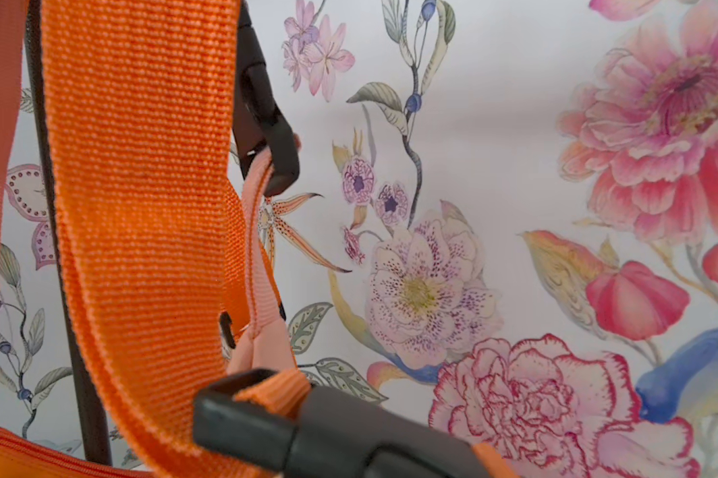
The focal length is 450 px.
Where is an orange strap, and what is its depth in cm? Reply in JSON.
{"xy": [139, 12], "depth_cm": 7.3}
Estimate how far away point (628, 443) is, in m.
0.248
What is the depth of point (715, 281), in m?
0.212
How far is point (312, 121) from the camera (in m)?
0.410
